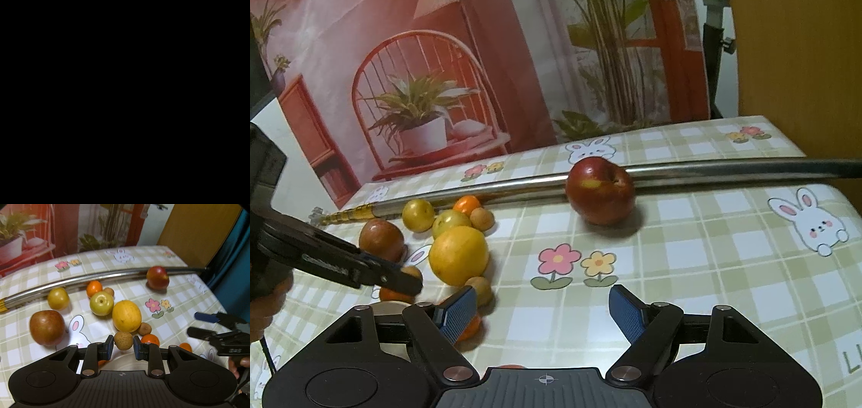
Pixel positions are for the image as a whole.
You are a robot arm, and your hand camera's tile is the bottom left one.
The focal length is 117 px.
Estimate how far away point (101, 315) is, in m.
0.217
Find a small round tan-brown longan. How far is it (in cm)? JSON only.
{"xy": [123, 340], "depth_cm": 14.4}
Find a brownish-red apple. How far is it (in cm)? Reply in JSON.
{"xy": [47, 327], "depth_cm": 14.7}
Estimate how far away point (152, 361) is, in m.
0.073
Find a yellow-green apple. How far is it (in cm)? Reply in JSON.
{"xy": [101, 303], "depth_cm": 20.8}
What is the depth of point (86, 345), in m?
0.198
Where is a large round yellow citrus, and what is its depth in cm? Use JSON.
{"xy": [127, 318], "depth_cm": 19.2}
